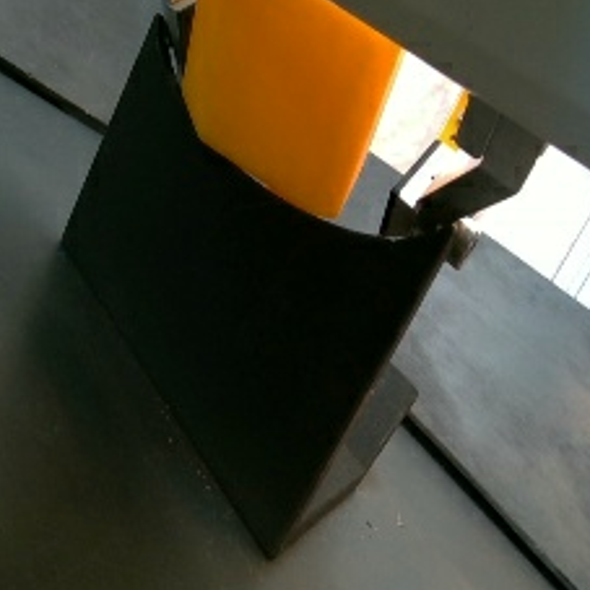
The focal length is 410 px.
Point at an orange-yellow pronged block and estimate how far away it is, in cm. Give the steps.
Location: (282, 81)
Edges: (194, 29), (370, 139)
Size in pixels = sqrt((370 - 194)**2 + (139 - 29)**2) = 208 px
Physical size ~ 5.5 cm
Distance = focal length * physical size / size in pixels = 410 * 5.5 / 208 = 10.8 cm
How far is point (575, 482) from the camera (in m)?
0.276
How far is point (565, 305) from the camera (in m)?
0.363
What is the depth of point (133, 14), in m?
0.427
